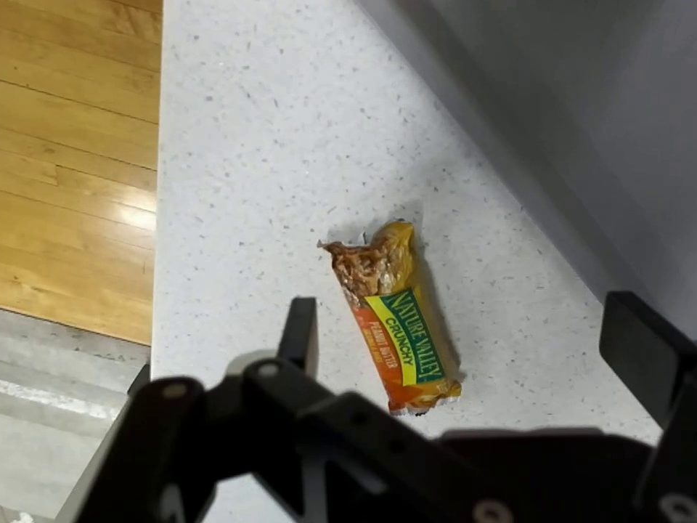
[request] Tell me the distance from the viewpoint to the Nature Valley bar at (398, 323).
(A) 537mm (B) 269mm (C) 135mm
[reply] B
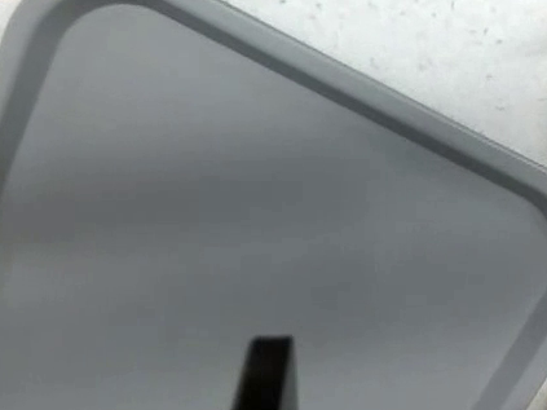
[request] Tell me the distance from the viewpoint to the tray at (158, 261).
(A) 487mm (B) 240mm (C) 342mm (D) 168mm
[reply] A
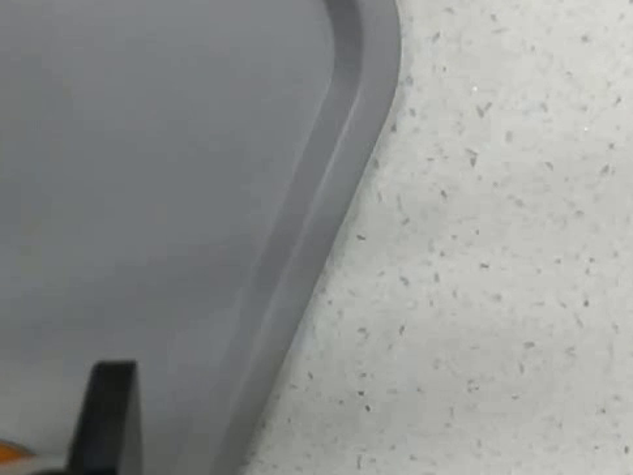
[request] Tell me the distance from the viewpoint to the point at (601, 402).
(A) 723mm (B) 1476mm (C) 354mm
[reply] C
